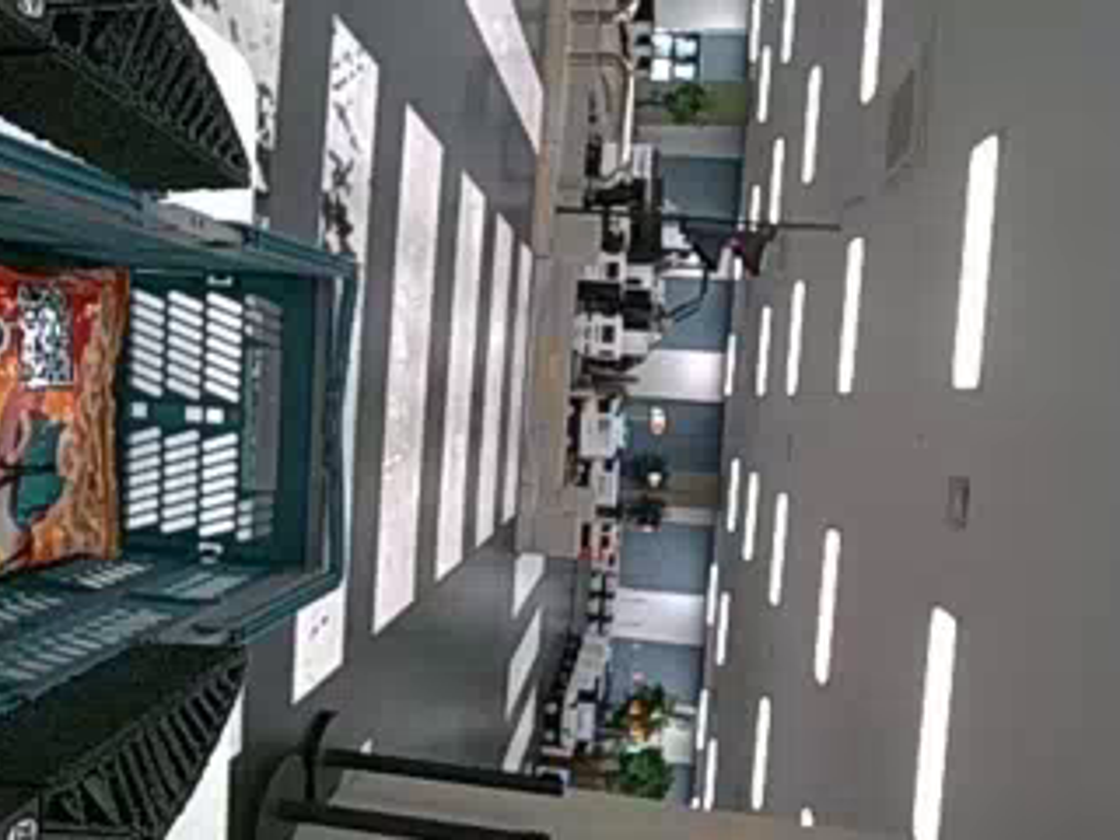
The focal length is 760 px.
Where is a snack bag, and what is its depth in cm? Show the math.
Pixel: (19, 337)
Opposite edges: (8, 572), (17, 274)
Size in the image = √((17 - 8)² + (572 - 274)²) = 298 px
Actual size ≈ 14.4 cm
Distance from the camera = focal length × actual size / size in the image = 760 × 14.4 / 298 = 36.7 cm
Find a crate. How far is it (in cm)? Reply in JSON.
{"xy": [232, 456], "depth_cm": 47.1}
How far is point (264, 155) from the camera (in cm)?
205.4
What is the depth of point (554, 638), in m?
10.823
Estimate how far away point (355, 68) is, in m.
2.606
